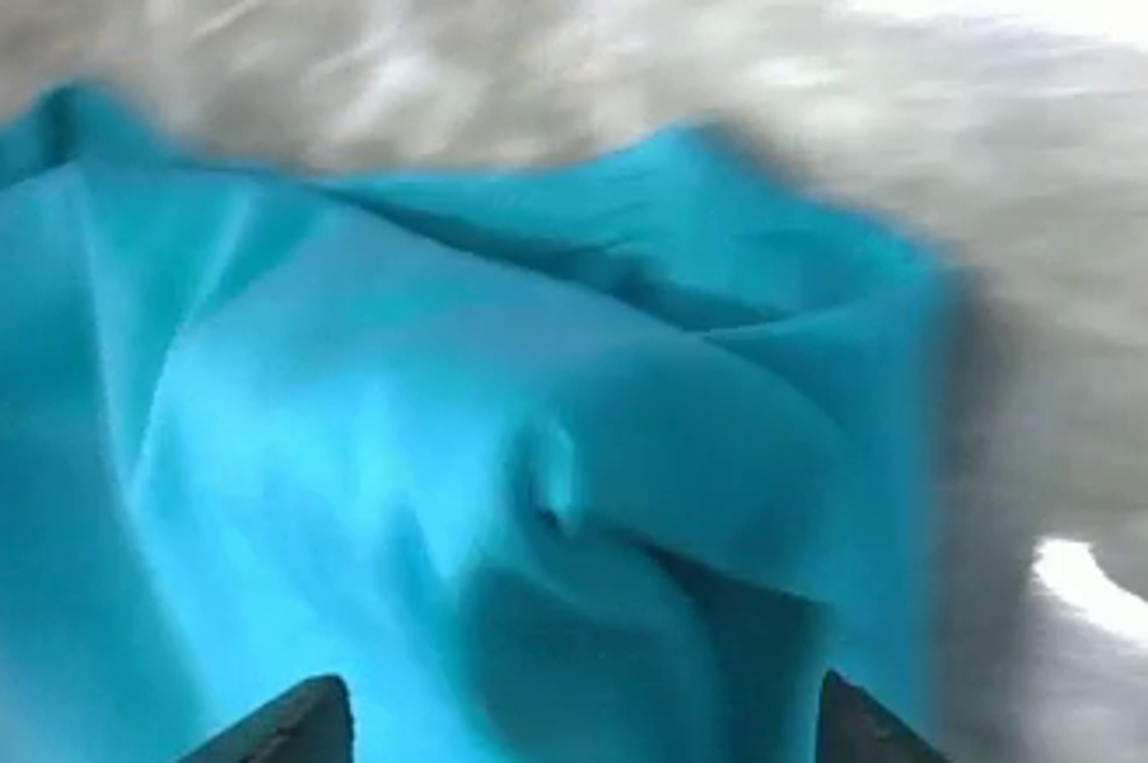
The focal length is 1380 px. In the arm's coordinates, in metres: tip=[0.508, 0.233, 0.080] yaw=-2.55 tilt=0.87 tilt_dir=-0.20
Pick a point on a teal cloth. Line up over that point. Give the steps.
Teal cloth: pixel (540, 456)
Spot straight below the gripper: (700, 653)
Gap right in the image ≈ -0.006 m
Gap up in the image ≈ 0.027 m
Image right, in the arm's axes = (cos(yaw), sin(yaw)) = (cos(-2.55), sin(-2.55)) = (-0.830, -0.558)
Image up, in the arm's axes = (-sin(yaw), cos(yaw)) = (0.558, -0.830)
Move = gap right × image right + gap up × image up = -0.006 × (-0.830, -0.558) + 0.027 × (0.558, -0.830) = (0.020, -0.019) m
Target = tip + move = (0.508, 0.233) + (0.020, -0.019) = (0.528, 0.214) m
Length of the move = √(0.020² + (-0.019)²) = 0.028 m
Lined up before the move (within 0.02 m)? 0.028 ≥ 0.02, so no
